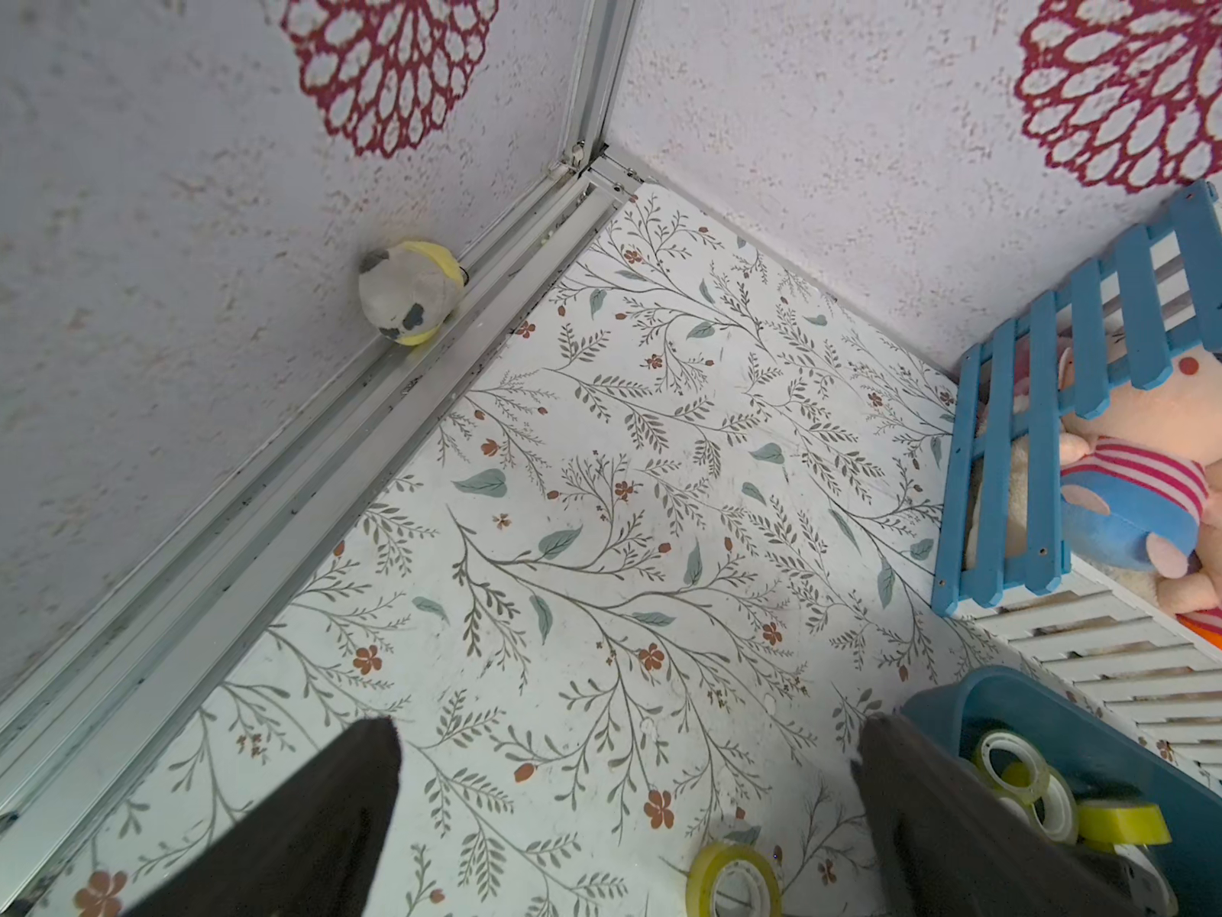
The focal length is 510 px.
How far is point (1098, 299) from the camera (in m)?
0.410
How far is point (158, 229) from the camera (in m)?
0.218
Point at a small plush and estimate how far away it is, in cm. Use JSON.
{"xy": [410, 293], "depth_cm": 34.6}
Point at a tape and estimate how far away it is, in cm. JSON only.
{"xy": [700, 871], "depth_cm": 27.3}
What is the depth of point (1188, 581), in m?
0.392
